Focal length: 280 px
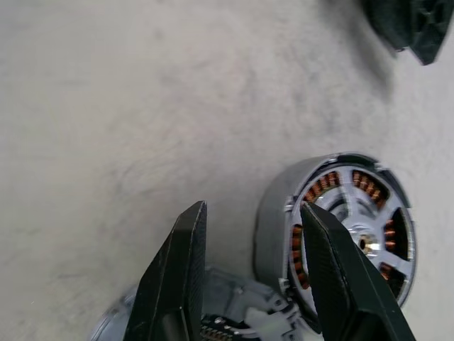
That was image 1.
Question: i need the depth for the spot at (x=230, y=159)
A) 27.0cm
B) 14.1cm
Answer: B) 14.1cm

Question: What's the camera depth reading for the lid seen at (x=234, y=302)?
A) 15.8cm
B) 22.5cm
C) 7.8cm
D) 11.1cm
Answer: D) 11.1cm

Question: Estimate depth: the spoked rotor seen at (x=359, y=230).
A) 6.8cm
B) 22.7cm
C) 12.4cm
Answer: C) 12.4cm

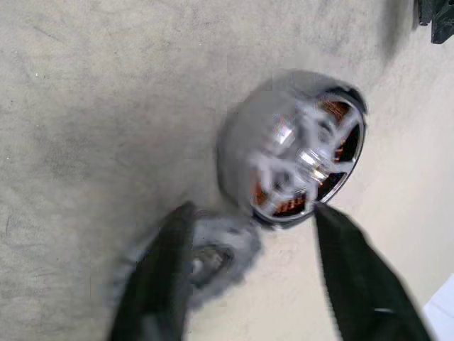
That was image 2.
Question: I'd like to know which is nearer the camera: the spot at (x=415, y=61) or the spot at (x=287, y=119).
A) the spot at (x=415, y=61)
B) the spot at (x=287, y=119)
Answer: B) the spot at (x=287, y=119)

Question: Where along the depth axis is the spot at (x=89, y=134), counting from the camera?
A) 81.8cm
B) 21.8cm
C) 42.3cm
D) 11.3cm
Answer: D) 11.3cm

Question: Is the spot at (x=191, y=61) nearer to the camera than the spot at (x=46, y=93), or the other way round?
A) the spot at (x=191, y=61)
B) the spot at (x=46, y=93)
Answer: B) the spot at (x=46, y=93)

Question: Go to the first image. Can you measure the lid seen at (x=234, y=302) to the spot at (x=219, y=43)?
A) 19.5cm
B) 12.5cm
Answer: B) 12.5cm

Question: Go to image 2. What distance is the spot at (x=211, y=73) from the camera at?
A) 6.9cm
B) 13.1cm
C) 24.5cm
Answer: B) 13.1cm

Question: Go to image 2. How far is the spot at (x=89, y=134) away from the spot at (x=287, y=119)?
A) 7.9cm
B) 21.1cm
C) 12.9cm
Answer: A) 7.9cm

